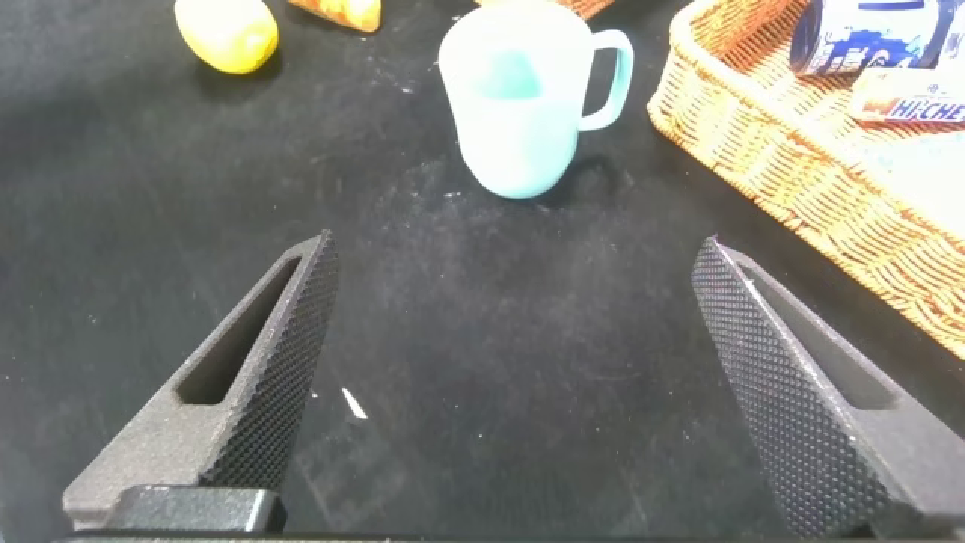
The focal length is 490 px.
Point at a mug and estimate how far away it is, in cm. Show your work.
Location: (520, 46)
Endpoints: (455, 114), (631, 69)
Size in pixels = √((631 − 455)² + (114 − 69)²) = 182 px
Actual size ≈ 10.6 cm
Depth = focal length × actual size ÷ size in pixels = 490 × 10.6 ÷ 182 = 28.5 cm
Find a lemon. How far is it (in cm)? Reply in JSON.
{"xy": [229, 27], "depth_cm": 36.3}
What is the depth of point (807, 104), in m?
0.332
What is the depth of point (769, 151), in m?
0.278
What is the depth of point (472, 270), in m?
0.309
